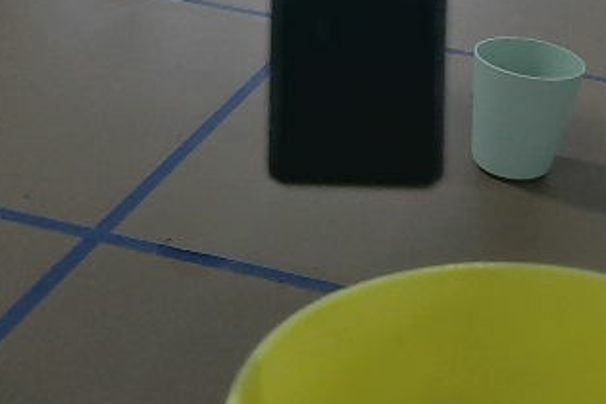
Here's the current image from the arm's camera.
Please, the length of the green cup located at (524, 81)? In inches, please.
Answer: 4.0 in
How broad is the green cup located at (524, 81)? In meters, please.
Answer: 0.068 m
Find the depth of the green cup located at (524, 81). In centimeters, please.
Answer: 59.2 cm
